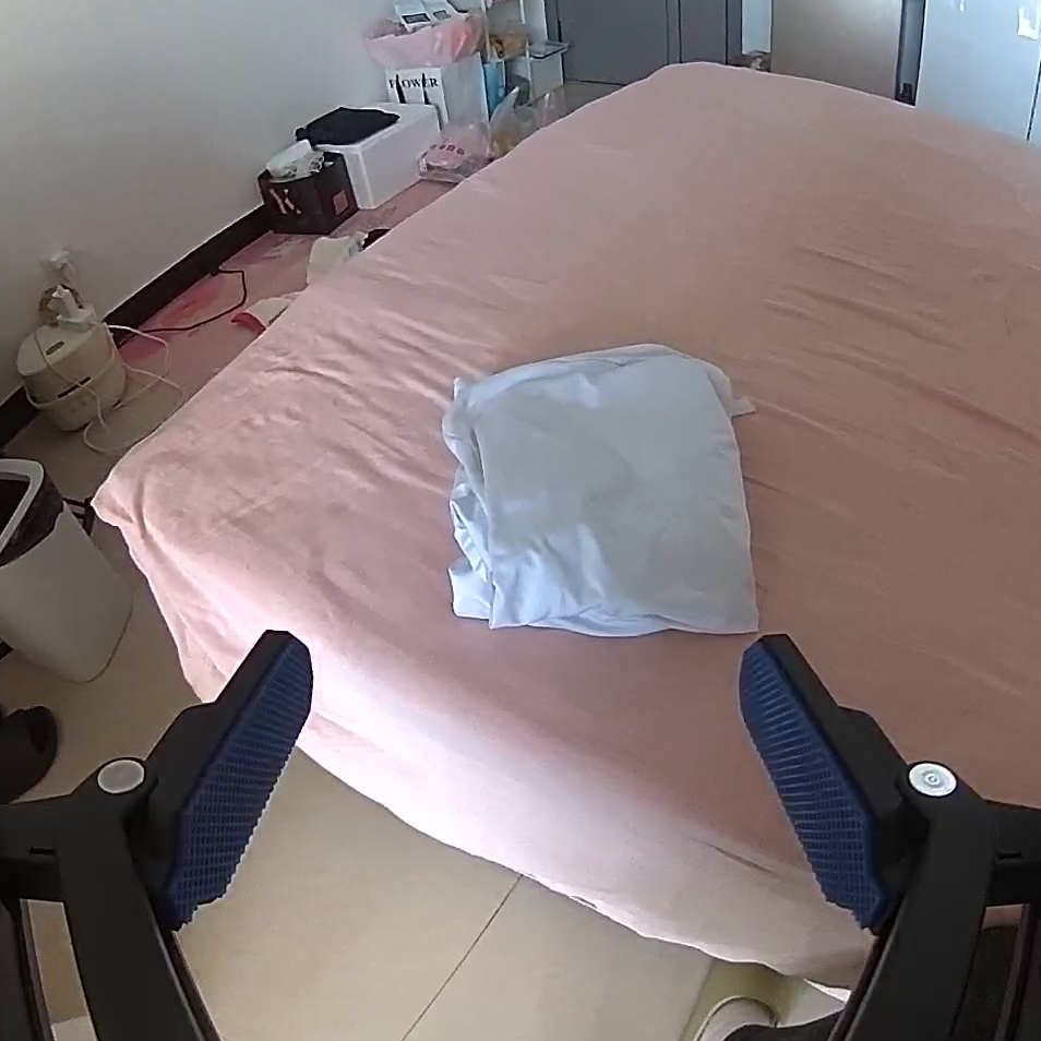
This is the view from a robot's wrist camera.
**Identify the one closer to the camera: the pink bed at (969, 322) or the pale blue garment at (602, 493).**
pale blue garment

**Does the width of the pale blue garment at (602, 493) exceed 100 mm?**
yes

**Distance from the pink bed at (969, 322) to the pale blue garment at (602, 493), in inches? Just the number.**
20.4

